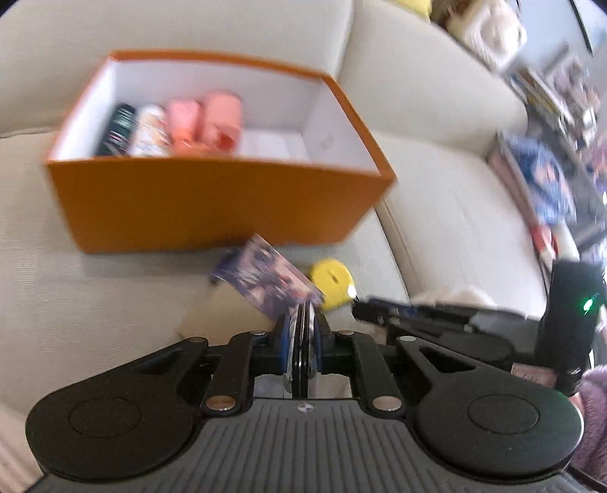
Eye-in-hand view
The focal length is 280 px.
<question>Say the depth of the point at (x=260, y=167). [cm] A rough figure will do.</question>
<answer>Roughly 18 cm.</answer>
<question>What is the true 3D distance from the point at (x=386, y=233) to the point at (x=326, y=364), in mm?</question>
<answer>Roughly 306 mm.</answer>
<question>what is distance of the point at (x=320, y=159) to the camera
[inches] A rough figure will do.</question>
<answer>Roughly 14 in.</answer>
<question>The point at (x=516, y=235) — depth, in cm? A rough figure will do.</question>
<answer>Roughly 57 cm.</answer>
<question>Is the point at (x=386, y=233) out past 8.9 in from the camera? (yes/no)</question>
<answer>Yes.</answer>
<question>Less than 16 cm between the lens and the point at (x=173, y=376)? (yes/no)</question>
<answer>Yes.</answer>
